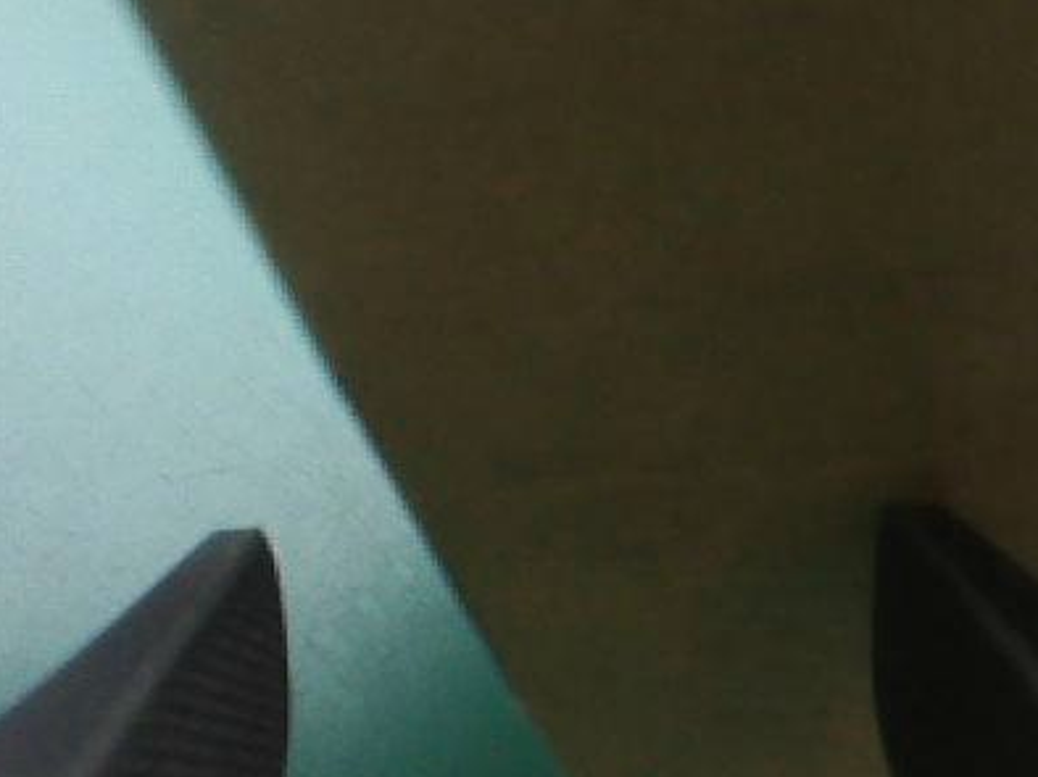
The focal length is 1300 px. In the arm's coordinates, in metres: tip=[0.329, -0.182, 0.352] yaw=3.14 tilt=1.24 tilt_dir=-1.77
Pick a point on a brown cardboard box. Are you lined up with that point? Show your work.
Brown cardboard box: at (760, 117)
Where the gripper would land if lowered vertically: below the image
Error right in the image ≈ -0.011 m
Error up in the image ≈ 0.011 m
Image right, in the arm's axes = (cos(yaw), sin(yaw)) = (cos(3.14), sin(3.14)) = (-1.000, 0.002)
Image up, in the arm's axes = (-sin(yaw), cos(yaw)) = (-0.002, -1.000)
Move = error right × image right + error up × image up = -0.011 × (-1.000, 0.002) + 0.011 × (-0.002, -1.000) = (0.011, -0.011) m
New position = tip + move = (0.329, -0.182) + (0.011, -0.011) = (0.340, -0.193) m
Distance to move = √(0.011² + (-0.011)²) = 0.016 m
Lined up (within 0.02 m)? 0.016 < 0.02, so yes
